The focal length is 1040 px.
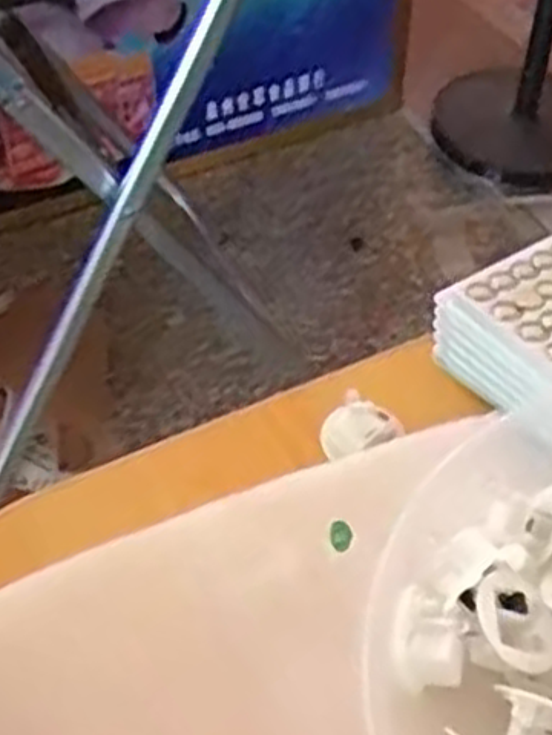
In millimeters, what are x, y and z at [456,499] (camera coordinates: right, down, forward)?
(59, 44, 340)

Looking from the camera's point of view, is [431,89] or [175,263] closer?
[175,263]

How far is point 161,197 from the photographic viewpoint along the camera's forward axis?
1.35 m

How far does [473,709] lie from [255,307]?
3.886 feet

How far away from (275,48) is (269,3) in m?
0.10

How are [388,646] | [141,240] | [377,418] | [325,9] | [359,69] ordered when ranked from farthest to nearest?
[359,69] → [325,9] → [141,240] → [377,418] → [388,646]

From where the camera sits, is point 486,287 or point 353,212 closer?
point 486,287

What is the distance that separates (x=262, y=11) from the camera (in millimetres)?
1460

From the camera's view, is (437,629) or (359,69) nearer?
(437,629)

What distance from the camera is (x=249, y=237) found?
154.5 cm

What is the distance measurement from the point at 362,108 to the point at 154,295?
58.7 centimetres

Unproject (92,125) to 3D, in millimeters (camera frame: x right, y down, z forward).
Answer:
(-260, -344, 1514)

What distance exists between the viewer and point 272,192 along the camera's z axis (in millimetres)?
1611

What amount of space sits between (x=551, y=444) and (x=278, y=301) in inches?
45.56

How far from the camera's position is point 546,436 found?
365 millimetres

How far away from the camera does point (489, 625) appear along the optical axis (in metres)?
0.31

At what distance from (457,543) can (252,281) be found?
1.17 meters

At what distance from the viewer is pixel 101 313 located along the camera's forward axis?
1344 mm

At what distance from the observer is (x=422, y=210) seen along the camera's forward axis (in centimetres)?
163.9

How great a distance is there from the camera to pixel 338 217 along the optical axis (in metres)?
1.59

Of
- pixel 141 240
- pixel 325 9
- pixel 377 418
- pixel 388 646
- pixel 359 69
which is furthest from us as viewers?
pixel 359 69

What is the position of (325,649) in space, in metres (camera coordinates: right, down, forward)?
(0.016, 0.093, 0.338)

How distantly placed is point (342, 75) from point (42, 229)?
0.55 meters
